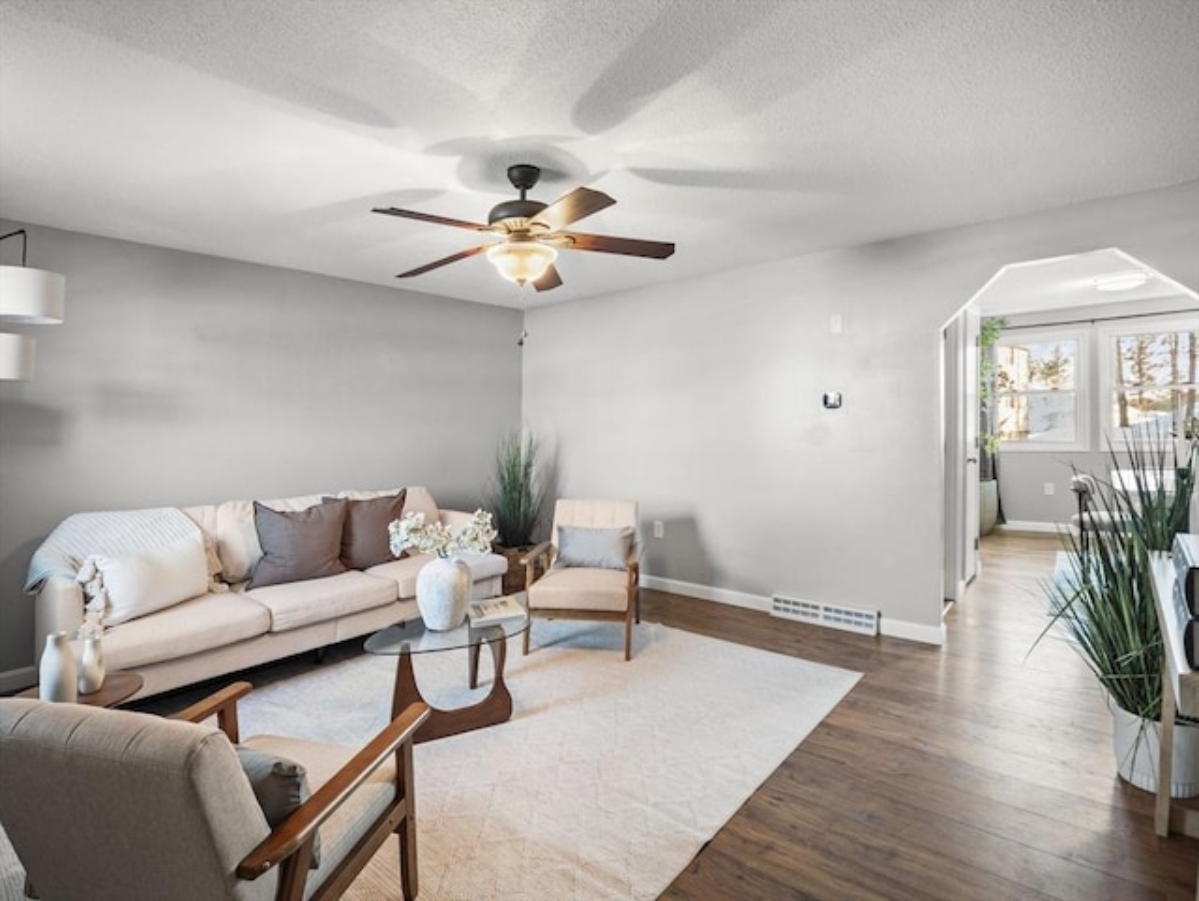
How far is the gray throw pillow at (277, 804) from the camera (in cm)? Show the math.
Edge pixels: (262, 751), (315, 869)
Actual size: about 26.1 cm
Apparent size = sqrt((315 - 262)^2 + (869 - 751)^2) = 129 px
Focal length: about 610 px
Depth = focal length * actual size / apparent size = 610 * 26.1 / 129 = 123.4 cm
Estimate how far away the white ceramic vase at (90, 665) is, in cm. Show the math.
Edge pixels: (92, 636), (92, 694)
Actual size: about 20.5 cm
Apparent size = 694 - 636 = 58 px
Depth = focal length * actual size / apparent size = 610 * 20.5 / 58 = 215.6 cm
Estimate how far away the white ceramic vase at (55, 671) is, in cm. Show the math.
Edge pixels: (58, 631), (58, 702)
Actual size: about 22.7 cm
Apparent size = 702 - 631 = 71 px
Depth = focal length * actual size / apparent size = 610 * 22.7 / 71 = 195.0 cm
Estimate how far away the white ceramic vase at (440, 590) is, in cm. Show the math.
Edge pixels: (443, 558), (443, 632)
Actual size: about 33.7 cm
Apparent size = 632 - 558 = 74 px
Depth = focal length * actual size / apparent size = 610 * 33.7 / 74 = 277.8 cm
